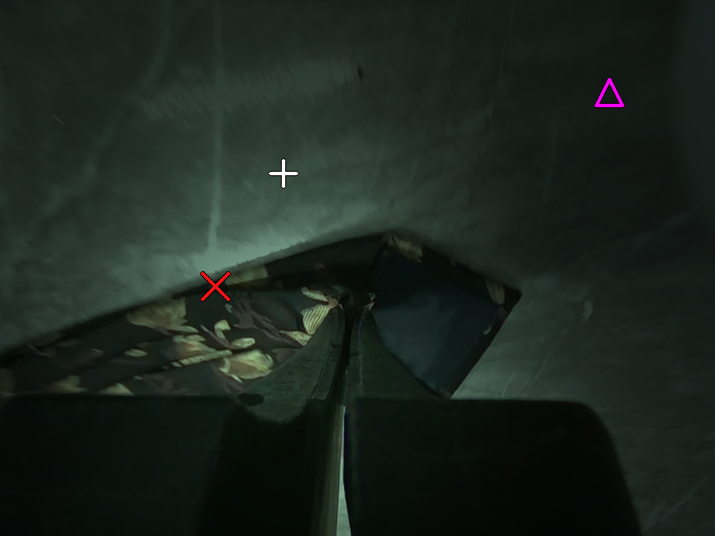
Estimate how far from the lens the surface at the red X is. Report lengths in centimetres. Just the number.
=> 19.9
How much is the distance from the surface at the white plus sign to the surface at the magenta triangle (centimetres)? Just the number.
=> 11.7
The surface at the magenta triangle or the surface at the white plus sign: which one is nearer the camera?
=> surface at the magenta triangle
